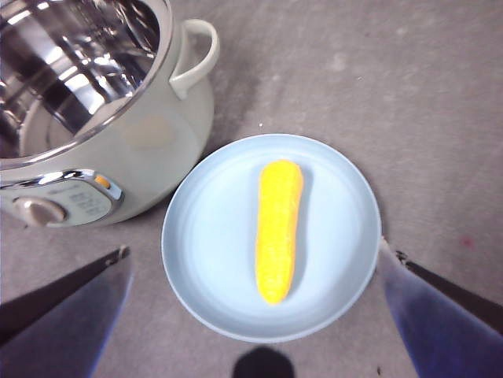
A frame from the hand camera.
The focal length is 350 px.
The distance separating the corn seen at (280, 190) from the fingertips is 0.186 metres.
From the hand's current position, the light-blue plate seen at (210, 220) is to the left.
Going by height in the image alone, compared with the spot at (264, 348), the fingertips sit higher.
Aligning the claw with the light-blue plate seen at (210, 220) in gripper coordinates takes 0.047 metres to the left and 0.088 metres down.
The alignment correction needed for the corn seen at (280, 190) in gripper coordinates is 0.021 metres to the right and 0.045 metres down.
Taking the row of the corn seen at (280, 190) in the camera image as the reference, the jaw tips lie below it.
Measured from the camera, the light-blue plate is 0.357 metres away.
